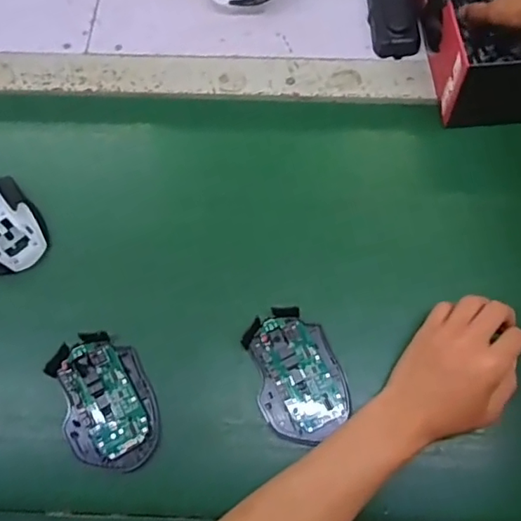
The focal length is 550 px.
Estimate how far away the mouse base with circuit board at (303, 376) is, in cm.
46.9
